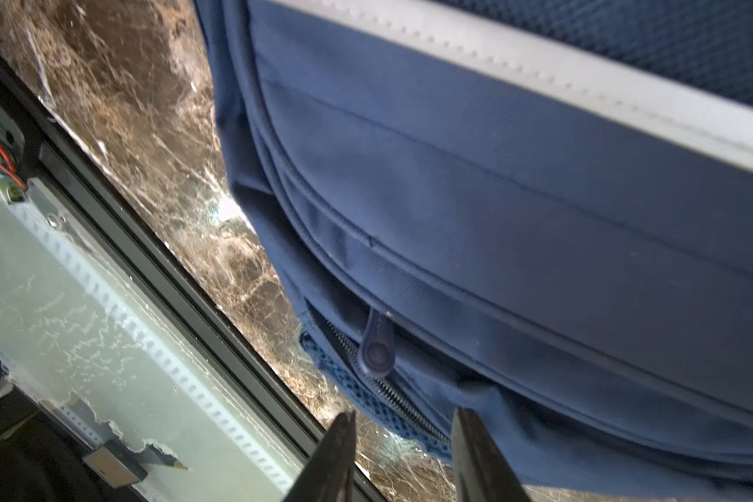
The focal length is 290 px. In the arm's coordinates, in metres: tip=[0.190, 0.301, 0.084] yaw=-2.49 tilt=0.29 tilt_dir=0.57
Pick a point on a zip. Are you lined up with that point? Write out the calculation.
Zip: pixel (399, 399)
Spot straight below the gripper: (446, 297)
Gap right in the picture ≈ -0.012 m
Gap up in the picture ≈ -0.024 m
Picture right, in the arm's axes = (cos(yaw), sin(yaw)) = (cos(-2.49), sin(-2.49)) = (-0.795, -0.606)
Picture up, in the arm's axes = (-sin(yaw), cos(yaw)) = (0.606, -0.795)
Move = gap right × picture right + gap up × picture up = -0.012 × (-0.795, -0.606) + (-0.024) × (0.606, -0.795) = (-0.005, 0.026) m
New position = tip + move = (0.190, 0.301) + (-0.005, 0.026) = (0.185, 0.327) m
Length of the move = √((-0.005)² + 0.026²) = 0.026 m
Lined up (within 0.02 m)? 0.026 ≥ 0.02, so no
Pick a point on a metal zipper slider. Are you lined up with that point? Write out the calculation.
Metal zipper slider: pixel (376, 354)
Spot straight below the gripper: (446, 297)
Gap right in the picture ≈ -0.017 m
Gap up in the picture ≈ 0.011 m (measured in the arm's xy plane; from this camera angle, the point appears below the landing spot)
Picture right, in the arm's axes = (cos(yaw), sin(yaw)) = (cos(-2.49), sin(-2.49)) = (-0.795, -0.606)
Picture up, in the arm's axes = (-sin(yaw), cos(yaw)) = (0.606, -0.795)
Move = gap right × picture right + gap up × picture up = -0.017 × (-0.795, -0.606) + 0.011 × (0.606, -0.795) = (0.020, 0.002) m
New position = tip + move = (0.190, 0.301) + (0.020, 0.002) = (0.210, 0.303) m
Length of the move = √(0.020² + 0.002²) = 0.02010 m
Lined up (within 0.02 m)? 0.02010 ≥ 0.02, so no
